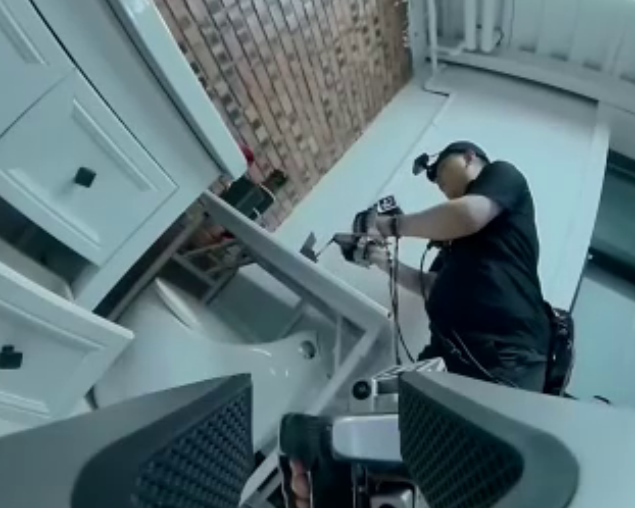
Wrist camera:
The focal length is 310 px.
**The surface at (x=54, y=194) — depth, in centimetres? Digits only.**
38.6

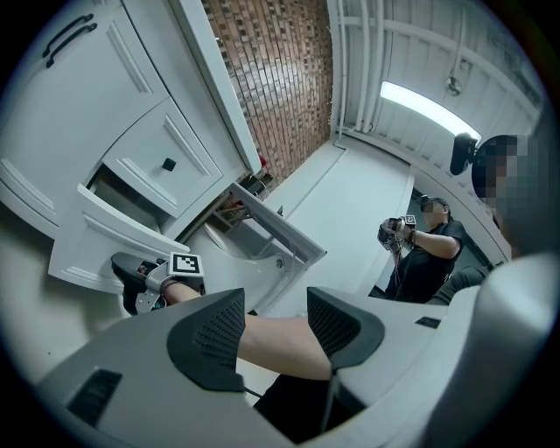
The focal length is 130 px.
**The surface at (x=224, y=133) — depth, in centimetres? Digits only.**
33.1

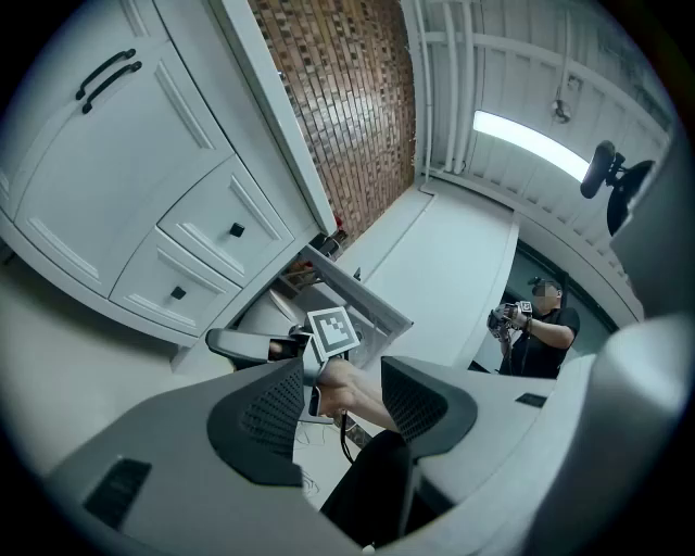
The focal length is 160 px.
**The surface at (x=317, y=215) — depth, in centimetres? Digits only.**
46.2

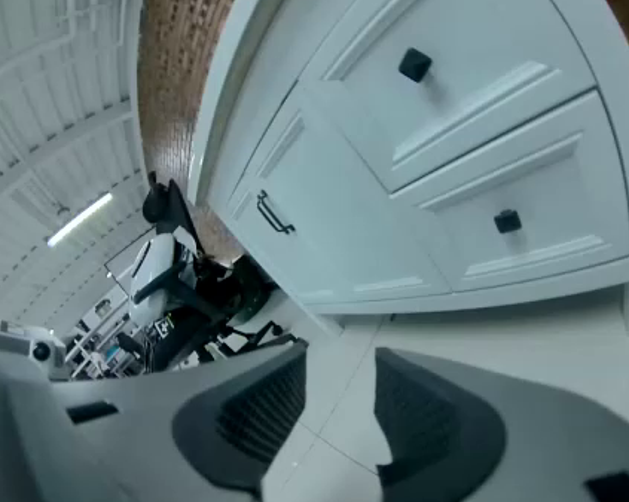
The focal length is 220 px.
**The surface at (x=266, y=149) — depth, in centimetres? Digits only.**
39.0

